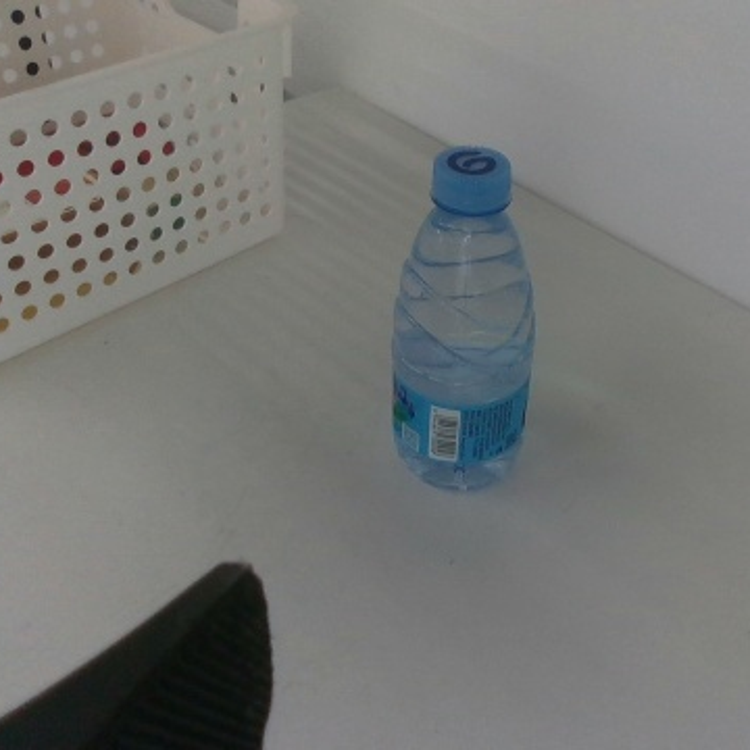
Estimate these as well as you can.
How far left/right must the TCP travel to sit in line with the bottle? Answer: For the bottle: 1.0 in left.
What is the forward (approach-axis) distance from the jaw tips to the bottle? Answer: 11.1 in or so.
